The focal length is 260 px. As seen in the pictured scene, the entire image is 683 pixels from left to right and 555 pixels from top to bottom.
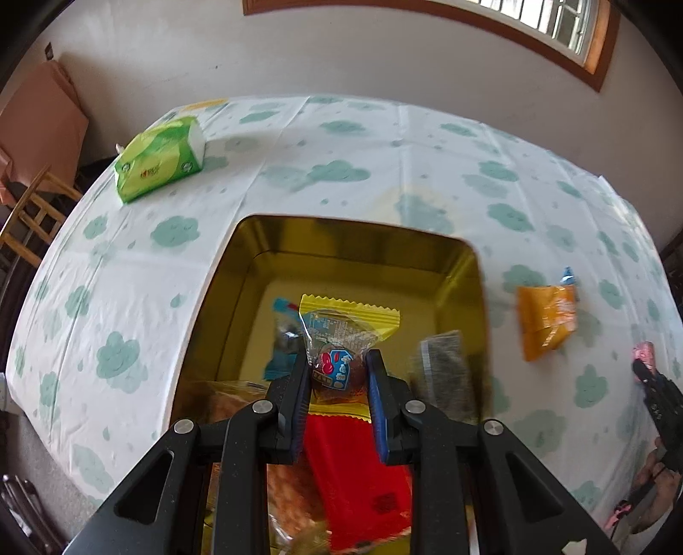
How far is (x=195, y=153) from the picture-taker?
0.885ft

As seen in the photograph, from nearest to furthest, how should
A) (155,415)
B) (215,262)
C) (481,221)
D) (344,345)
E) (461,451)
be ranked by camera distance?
(461,451)
(344,345)
(155,415)
(215,262)
(481,221)

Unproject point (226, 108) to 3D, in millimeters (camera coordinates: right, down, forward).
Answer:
(-226, -364, 398)

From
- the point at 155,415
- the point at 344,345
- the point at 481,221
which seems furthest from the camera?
the point at 481,221

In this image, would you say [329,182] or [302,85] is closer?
[329,182]

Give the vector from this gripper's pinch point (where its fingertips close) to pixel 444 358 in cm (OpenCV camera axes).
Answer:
(6.3, 0.6, 1.4)

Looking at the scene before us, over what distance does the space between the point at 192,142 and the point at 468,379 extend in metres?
0.385

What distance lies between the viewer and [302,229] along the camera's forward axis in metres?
0.189

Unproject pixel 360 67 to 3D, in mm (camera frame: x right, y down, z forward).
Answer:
(87, -900, 777)

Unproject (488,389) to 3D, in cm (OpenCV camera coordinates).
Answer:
(8.5, 5.7, 12.4)

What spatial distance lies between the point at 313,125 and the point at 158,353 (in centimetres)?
36.1

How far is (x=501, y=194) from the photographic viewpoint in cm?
27.5

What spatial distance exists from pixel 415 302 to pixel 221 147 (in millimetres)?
341

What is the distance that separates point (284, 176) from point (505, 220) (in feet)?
0.850

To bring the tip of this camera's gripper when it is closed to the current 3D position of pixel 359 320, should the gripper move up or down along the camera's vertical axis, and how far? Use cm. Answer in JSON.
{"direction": "up", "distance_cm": 2.2}

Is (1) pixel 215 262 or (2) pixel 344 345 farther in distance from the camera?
(1) pixel 215 262

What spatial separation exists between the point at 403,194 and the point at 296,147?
0.522 feet

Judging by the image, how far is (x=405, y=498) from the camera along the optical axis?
0.111 metres

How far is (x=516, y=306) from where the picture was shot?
0.661ft

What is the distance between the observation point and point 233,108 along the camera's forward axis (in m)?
0.395

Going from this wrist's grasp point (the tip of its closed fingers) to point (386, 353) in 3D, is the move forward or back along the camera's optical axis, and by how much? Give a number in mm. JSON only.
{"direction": "forward", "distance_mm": 54}

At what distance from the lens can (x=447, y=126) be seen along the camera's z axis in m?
0.357

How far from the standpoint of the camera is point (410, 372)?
177 mm

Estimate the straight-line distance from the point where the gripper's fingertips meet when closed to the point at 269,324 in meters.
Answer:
0.082

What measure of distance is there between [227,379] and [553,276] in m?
0.328

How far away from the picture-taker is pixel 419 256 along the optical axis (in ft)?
0.644

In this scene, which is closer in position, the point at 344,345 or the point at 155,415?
the point at 344,345
